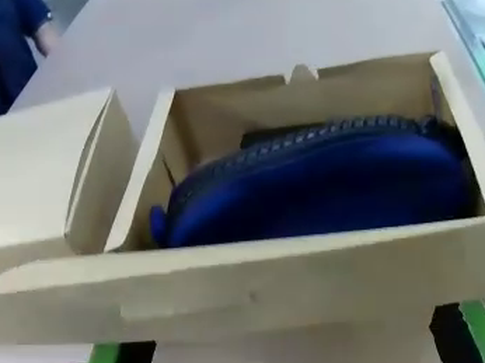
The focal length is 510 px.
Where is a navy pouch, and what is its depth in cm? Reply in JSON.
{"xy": [334, 192], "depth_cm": 31.7}
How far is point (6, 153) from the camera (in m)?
0.410
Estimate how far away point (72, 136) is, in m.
0.404
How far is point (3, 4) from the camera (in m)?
0.704
